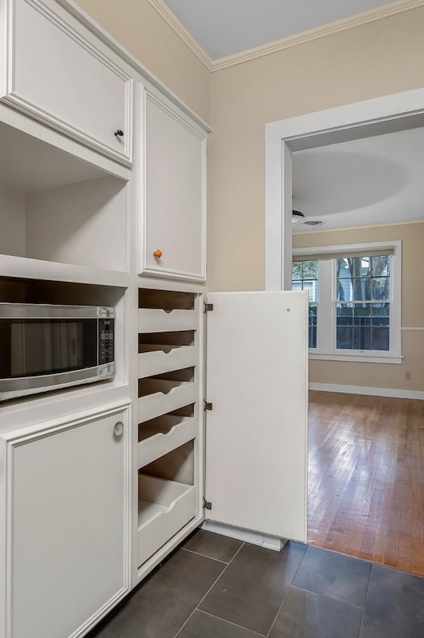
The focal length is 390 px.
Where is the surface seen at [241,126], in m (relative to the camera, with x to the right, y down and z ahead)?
(0.16, -1.01, 2.05)

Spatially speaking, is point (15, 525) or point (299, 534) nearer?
point (15, 525)

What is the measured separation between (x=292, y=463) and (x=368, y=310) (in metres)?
4.64

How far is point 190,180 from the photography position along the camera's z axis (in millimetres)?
1904

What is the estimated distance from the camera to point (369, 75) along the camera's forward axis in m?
1.74

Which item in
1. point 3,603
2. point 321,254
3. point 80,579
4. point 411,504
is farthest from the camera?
point 321,254

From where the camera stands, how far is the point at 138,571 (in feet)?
5.17

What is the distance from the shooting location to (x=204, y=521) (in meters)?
2.08

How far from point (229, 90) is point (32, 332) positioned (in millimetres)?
1688

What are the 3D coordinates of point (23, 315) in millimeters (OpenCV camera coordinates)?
(-530, -10, 1129)

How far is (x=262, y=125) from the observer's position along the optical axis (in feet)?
6.54

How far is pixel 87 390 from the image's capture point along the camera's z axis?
1365mm

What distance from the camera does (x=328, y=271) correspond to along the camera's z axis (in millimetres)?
6130

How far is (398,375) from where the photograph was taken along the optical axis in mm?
5601

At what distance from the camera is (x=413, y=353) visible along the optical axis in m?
5.51

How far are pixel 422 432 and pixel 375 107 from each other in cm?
334

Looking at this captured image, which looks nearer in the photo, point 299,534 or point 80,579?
point 80,579

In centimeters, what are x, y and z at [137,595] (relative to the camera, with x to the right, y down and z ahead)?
(-29, 109, 159)

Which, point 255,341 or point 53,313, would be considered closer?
point 53,313

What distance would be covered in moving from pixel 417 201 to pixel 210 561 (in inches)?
172

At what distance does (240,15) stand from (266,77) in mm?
295

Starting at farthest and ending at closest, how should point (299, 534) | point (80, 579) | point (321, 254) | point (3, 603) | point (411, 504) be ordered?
point (321, 254) → point (411, 504) → point (299, 534) → point (80, 579) → point (3, 603)

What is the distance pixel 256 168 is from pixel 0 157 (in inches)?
46.6
